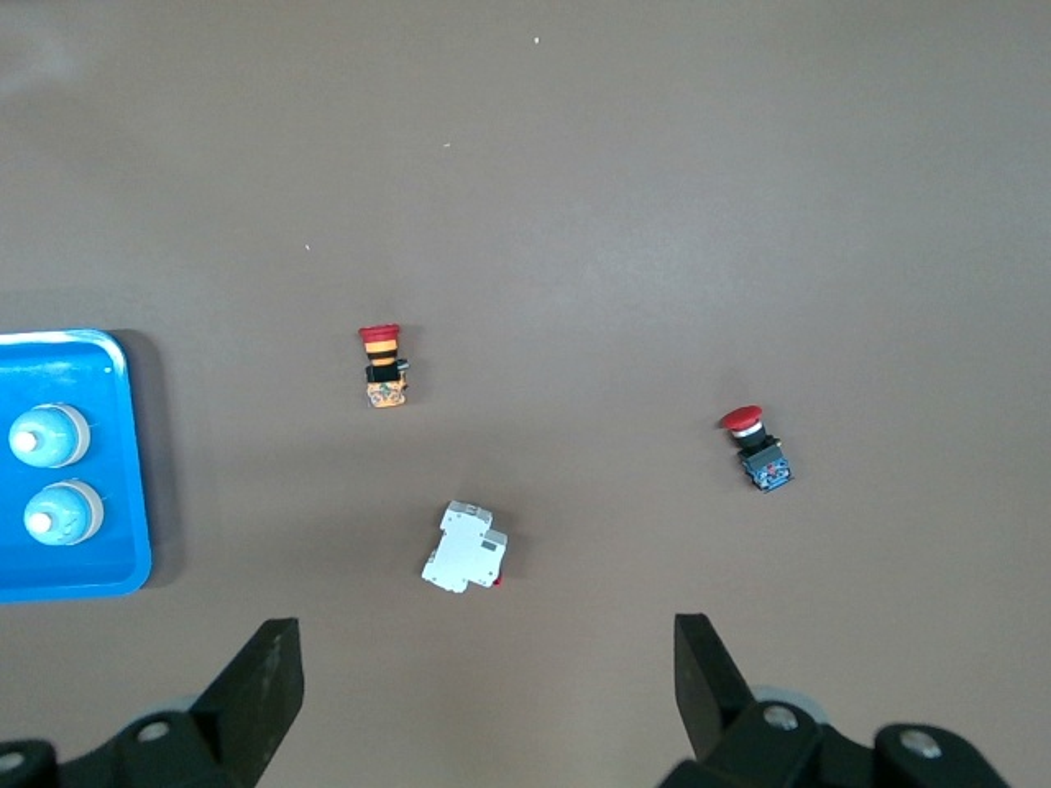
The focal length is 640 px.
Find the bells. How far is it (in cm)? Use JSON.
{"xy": [48, 437], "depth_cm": 60.3}
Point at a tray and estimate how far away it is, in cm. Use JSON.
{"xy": [133, 476], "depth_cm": 61.0}
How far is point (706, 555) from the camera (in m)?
0.637
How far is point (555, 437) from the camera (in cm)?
62.9
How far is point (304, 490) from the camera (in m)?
0.639
